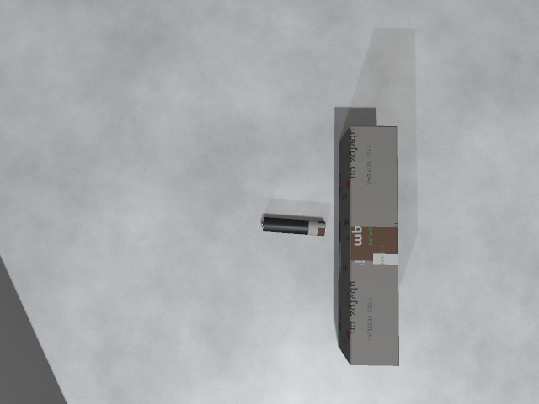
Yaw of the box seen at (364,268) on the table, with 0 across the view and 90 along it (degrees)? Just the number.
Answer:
89
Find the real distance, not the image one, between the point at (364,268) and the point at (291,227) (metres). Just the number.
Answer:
0.06
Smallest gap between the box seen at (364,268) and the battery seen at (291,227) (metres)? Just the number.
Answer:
0.01
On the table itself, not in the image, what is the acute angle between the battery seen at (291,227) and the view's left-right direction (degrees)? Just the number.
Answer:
4
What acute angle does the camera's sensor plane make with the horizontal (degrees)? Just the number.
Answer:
5
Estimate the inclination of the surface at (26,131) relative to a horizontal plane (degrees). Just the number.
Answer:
0
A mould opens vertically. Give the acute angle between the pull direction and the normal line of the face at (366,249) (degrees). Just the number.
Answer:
0
